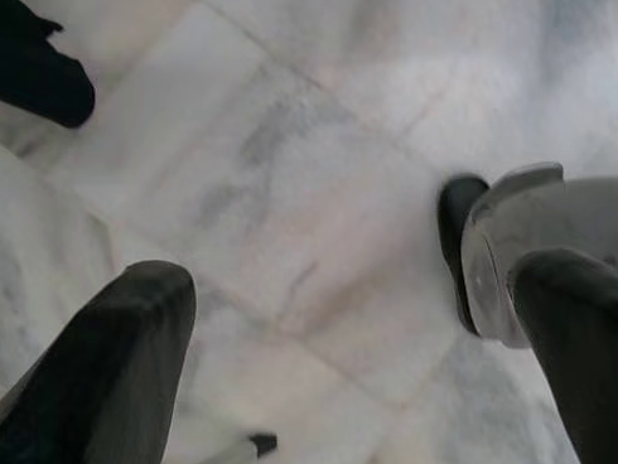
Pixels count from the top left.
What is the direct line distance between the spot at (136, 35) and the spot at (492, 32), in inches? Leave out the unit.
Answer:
16.8
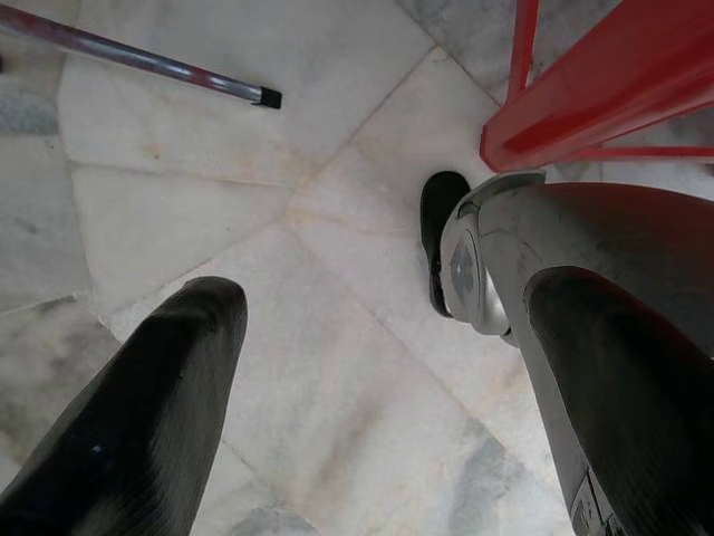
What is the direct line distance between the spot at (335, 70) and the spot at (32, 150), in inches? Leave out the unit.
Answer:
16.9
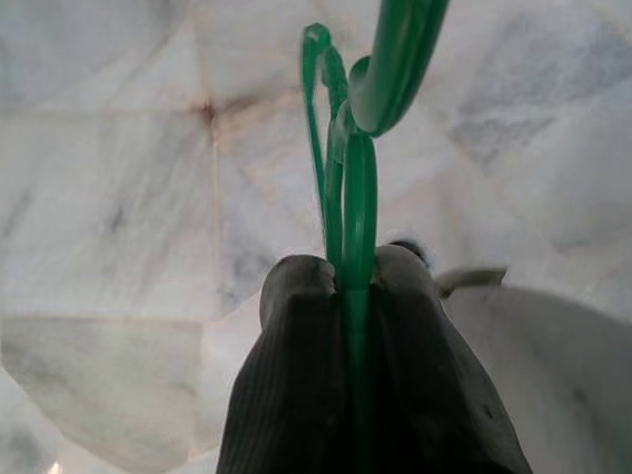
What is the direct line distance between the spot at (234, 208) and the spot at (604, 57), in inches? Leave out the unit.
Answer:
21.3
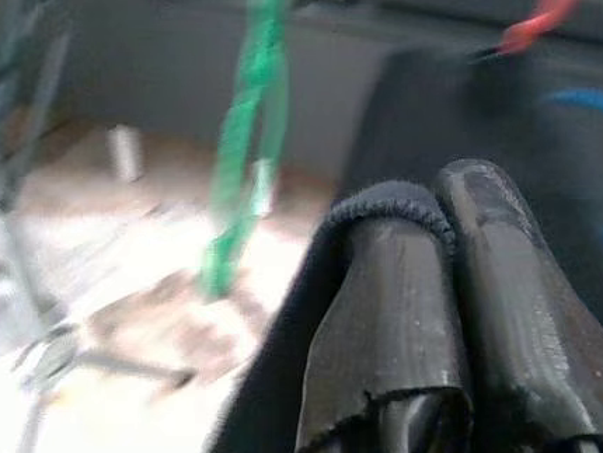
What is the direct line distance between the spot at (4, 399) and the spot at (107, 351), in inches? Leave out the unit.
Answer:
7.2
